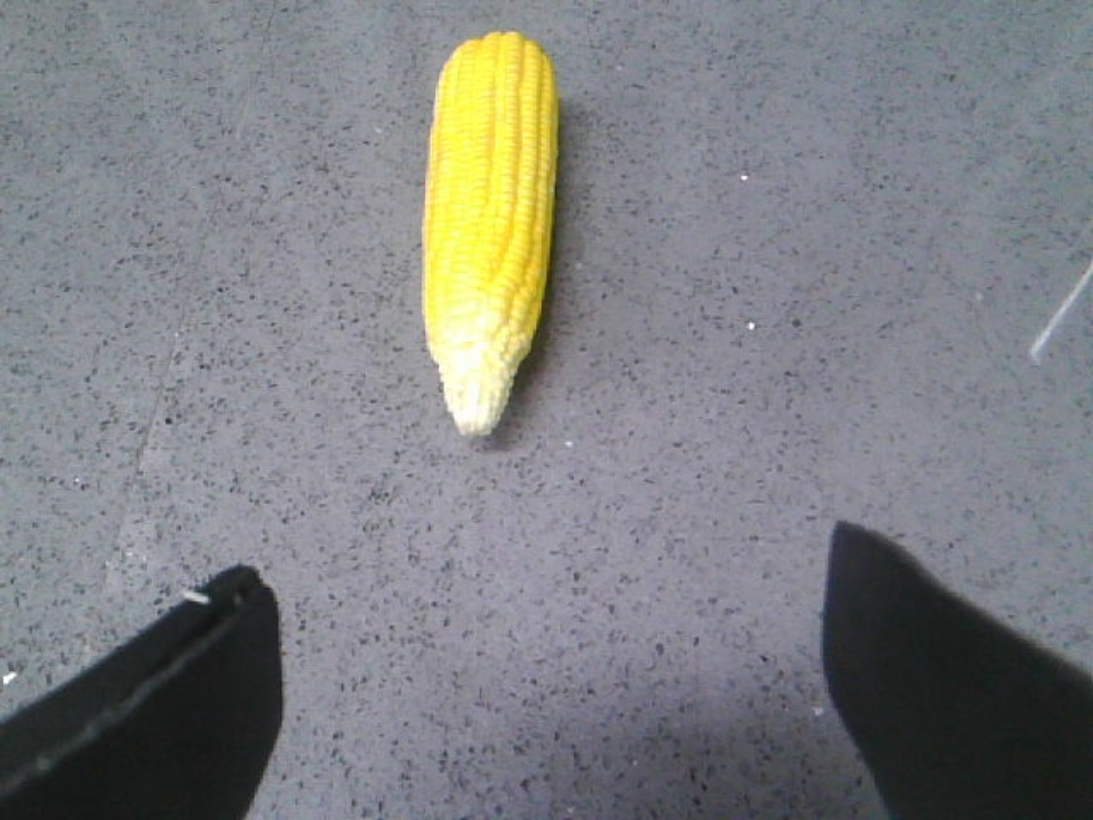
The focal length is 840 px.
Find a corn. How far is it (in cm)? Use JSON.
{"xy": [496, 120], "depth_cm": 32.2}
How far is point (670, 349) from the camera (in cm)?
31.8
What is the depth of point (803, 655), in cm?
25.5
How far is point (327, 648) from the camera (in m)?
0.257
